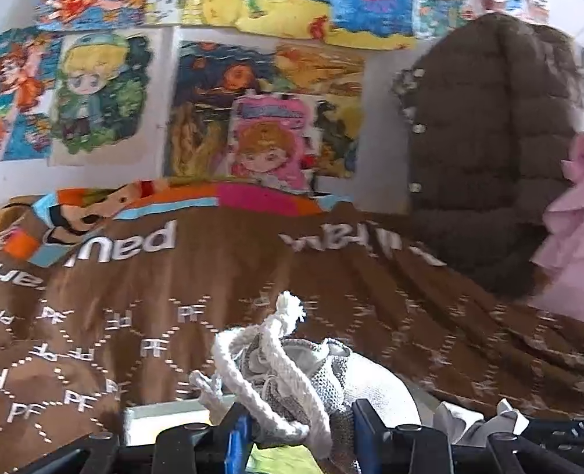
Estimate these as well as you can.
The point at (332,392) further away than the brown quilted jacket seen at (490,149)? Return a boolean. -> False
What's the camera depth reading for the point at (40,433), in meters? Leave out the unit. -> 0.298
What's the z-distance of the point at (491,406) from the camera, in meters? Leave out the unit. -> 0.440
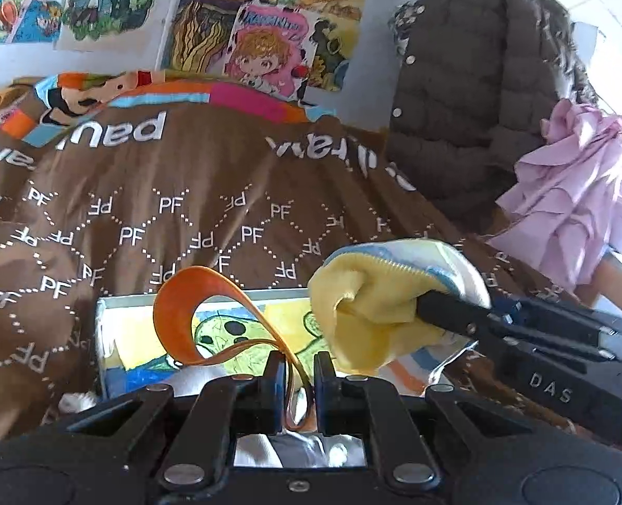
The brown PF-patterned bedspread seen at (35,222) further away than the point at (346,479)? Return a boolean. -> True
What's the camera depth reading for the painted box seen at (129,352), in meters? Leave out the unit. -> 0.350
What's the z-distance of the point at (593,49) from the camera, in meters? Leave out the unit. -> 1.107
